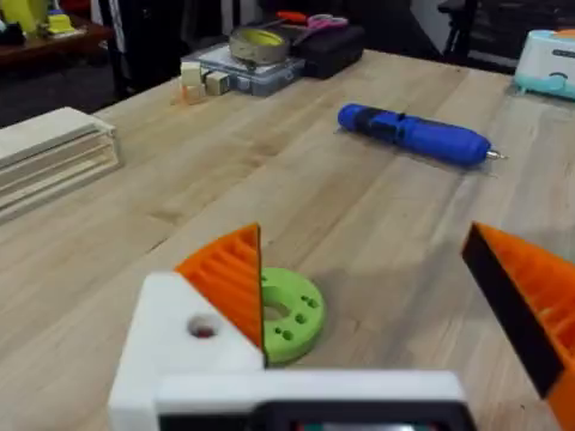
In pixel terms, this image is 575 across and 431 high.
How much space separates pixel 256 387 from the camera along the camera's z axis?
0.333 ft

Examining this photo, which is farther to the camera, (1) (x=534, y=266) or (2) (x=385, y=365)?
(2) (x=385, y=365)

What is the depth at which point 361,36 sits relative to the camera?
88.7 centimetres

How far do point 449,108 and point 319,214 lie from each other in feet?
1.228

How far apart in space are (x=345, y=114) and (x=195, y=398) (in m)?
0.570

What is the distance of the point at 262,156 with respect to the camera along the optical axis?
1.920 ft

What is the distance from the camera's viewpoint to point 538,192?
53.5 cm

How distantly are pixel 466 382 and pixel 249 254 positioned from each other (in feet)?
0.779

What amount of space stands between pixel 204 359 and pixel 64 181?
46.3cm

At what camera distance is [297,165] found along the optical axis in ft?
1.862

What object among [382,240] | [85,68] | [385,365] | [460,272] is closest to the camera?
[385,365]

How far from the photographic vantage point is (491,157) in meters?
0.599

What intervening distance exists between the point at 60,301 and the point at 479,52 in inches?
71.11

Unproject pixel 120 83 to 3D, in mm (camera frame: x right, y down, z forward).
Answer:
(-1085, -859, 2782)

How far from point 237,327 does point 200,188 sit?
1.309 feet

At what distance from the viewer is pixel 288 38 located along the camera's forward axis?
2.663 ft

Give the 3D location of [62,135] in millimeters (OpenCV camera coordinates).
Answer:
(-267, -95, 505)

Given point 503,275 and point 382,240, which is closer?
point 503,275

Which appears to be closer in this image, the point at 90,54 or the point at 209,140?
the point at 209,140

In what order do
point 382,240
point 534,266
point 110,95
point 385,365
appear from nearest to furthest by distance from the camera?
point 534,266 < point 385,365 < point 382,240 < point 110,95

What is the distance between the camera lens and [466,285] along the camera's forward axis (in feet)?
1.331

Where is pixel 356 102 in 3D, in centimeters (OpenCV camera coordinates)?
(11.4, -18.9, 73.9)

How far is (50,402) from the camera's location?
29.7cm
